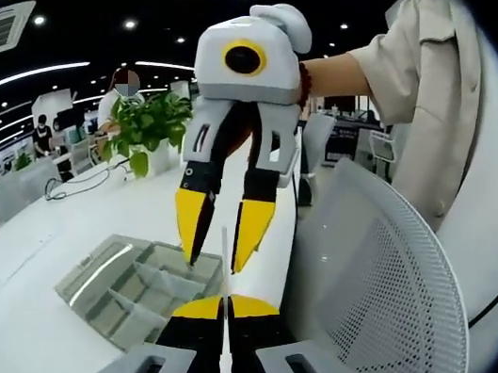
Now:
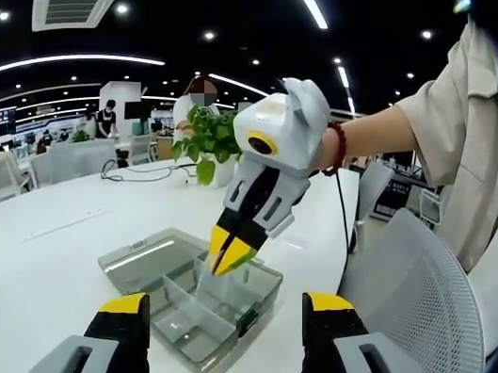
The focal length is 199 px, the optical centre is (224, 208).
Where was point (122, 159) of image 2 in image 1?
[66, 172]
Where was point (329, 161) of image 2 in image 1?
moved
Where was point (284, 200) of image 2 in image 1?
moved
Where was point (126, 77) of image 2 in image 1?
[54, 87]
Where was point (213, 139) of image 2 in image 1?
[139, 130]
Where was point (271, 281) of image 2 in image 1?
[211, 266]
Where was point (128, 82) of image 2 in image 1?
[57, 91]
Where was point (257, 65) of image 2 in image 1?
[183, 43]
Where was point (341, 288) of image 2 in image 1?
[294, 256]
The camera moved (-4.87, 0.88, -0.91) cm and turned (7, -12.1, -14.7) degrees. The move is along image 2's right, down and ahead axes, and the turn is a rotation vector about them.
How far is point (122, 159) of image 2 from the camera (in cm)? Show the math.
In image 1: (66, 172)
Lens distortion: too large to triangulate
Estimated depth ≈ 269.9 cm
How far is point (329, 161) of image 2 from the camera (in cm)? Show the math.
In image 1: it moved, so can't triangulate
Estimated depth ≈ 20.2 cm
